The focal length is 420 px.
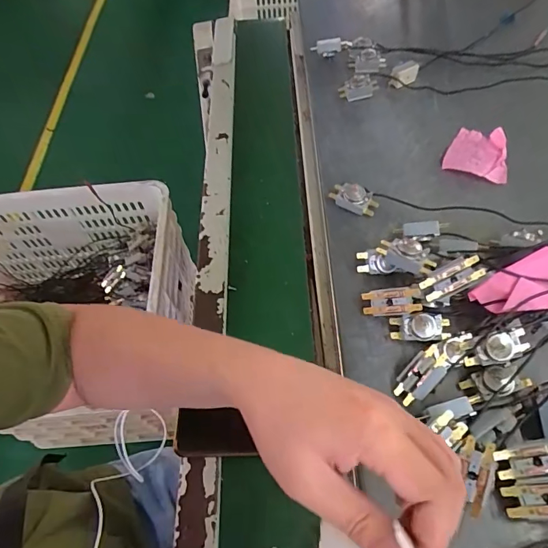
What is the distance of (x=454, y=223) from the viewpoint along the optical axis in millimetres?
470

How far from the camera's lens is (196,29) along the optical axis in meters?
0.771

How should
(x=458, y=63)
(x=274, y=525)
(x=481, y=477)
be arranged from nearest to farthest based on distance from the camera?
1. (x=481, y=477)
2. (x=274, y=525)
3. (x=458, y=63)

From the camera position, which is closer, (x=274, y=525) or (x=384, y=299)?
(x=274, y=525)

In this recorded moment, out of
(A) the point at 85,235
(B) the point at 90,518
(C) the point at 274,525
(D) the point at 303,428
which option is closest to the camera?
(D) the point at 303,428

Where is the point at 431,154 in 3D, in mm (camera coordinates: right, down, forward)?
(212, -162, 563)

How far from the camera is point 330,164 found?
0.559 meters

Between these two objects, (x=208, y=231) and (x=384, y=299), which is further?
(x=208, y=231)

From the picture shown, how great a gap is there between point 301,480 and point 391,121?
532mm

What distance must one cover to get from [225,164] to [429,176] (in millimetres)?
285

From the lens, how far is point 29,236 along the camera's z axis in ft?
2.850

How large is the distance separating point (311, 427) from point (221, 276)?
12.76 inches

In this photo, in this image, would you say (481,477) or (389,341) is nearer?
(481,477)

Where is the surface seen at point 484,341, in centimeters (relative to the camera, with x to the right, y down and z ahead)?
(19.3, 6.2, 38.2)

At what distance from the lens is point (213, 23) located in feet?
2.549

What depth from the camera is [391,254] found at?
43.5cm

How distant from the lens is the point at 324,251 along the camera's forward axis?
521 mm

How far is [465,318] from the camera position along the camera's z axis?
41.4 centimetres

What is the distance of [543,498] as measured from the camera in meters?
0.326

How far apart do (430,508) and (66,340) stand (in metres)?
0.291

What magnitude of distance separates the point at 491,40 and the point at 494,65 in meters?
0.122

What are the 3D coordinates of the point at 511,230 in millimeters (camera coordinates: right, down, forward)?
(260, -48, 455)
